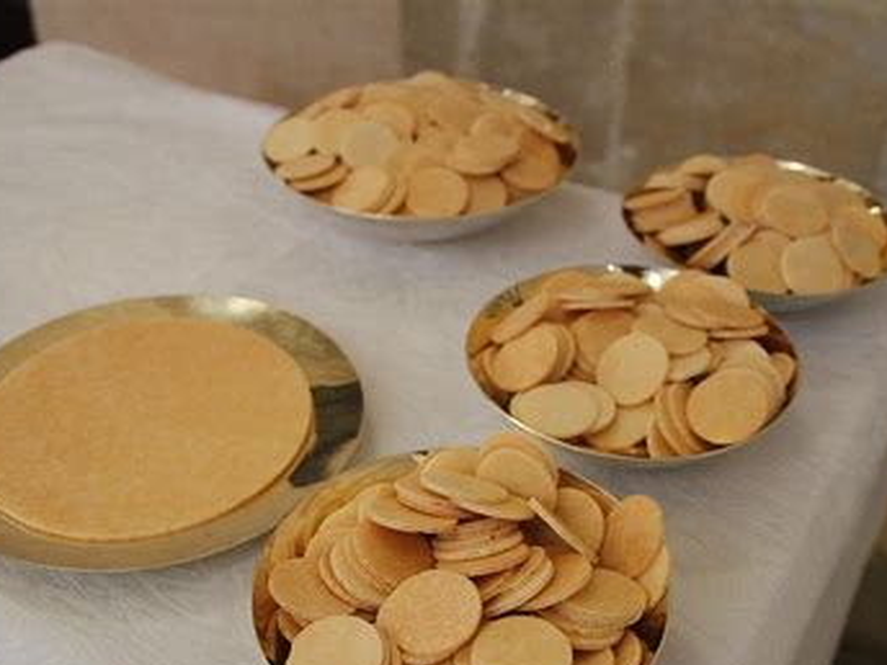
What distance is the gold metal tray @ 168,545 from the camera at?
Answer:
57.1 cm
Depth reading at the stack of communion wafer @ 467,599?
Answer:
50.6 cm
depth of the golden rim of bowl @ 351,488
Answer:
57.0 cm
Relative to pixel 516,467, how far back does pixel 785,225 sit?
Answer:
15.3 cm
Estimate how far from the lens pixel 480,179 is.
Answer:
74.4 cm
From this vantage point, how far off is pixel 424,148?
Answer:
74.5 cm
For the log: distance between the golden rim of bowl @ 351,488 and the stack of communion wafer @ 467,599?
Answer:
8.2 cm
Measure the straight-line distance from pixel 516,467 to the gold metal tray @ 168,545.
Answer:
13.2 cm
